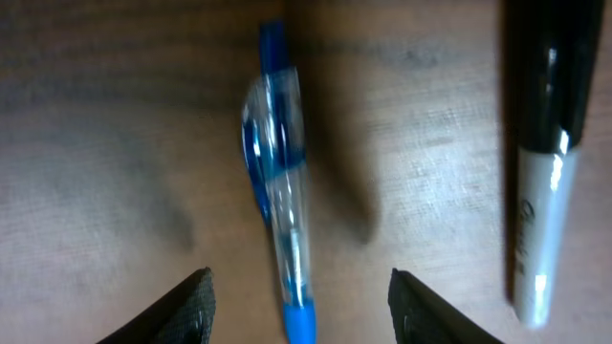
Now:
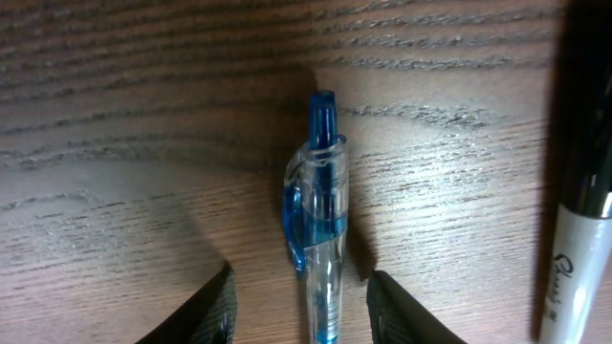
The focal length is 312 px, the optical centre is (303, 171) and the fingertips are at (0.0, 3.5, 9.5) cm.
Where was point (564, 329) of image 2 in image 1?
[533, 283]
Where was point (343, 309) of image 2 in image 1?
[311, 250]
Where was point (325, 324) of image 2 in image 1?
[293, 270]
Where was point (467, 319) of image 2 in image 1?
[442, 277]
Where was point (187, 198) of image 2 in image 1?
[156, 139]
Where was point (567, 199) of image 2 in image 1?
[525, 139]
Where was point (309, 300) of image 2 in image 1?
[276, 245]
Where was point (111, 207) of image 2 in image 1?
[85, 149]
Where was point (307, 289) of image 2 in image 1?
[274, 234]
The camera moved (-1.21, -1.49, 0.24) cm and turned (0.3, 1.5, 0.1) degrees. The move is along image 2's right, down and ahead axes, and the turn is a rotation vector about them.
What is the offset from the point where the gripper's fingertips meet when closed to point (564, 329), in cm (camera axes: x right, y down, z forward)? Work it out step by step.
Same point in image 1: (533, 283)
Lens distortion: small
Corrected for the turn = (533, 283) rotated by (-0.3, -1.5, -0.1) degrees = (521, 282)
Parallax in y = 282 - 329 = -47 px
Pixels from centre = 282 - 171 = 111 px
Depth = (focal length · move down - pixels from centre · move ahead) / parallax = (312 · (-1.49) - 111 · 0.24) / (-47) = (-464.88 - 26.64) / (-47) = -491.52 / (-47) = 10.5 cm
Right of the camera = (x - centre x) · depth / focal length = (564 - 303) · 10.5 / 312 = 8.8 cm
Down from the camera = (y - centre y) · depth / focal length = (329 - 171) · 10.5 / 312 = 5.3 cm
From the fingertips = (right, down, depth) - fingertips = (8.8, 5.3, 10.5) - (0.0, 3.5, 9.5) = (8.8, 1.8, 1.0) cm
Between the fingers? no
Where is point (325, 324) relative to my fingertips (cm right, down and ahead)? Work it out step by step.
Same point in image 1: (293, 270)
Lens distortion: small
Corrected for the turn = (293, 270) rotated by (-0.3, -1.5, -0.1) degrees = (285, 272)
Parallax in y = 272 - 324 = -52 px
Pixels from centre = 272 - 171 = 101 px
Depth = (focal length · move down - pixels from centre · move ahead) / parallax = (312 · (-1.49) - 101 · 0.24) / (-52) = (-464.88 - 24.24) / (-52) = -489.12 / (-52) = 9.4 cm
Right of the camera = (x - centre x) · depth / focal length = (325 - 303) · 9.4 / 312 = 0.7 cm
Down from the camera = (y - centre y) · depth / focal length = (324 - 171) · 9.4 / 312 = 4.6 cm
From the fingertips = (right, down, depth) - fingertips = (0.7, 4.6, 9.4) - (0.0, 3.5, 9.5) = (0.7, 1.1, -0.1) cm
Between the fingers? maybe
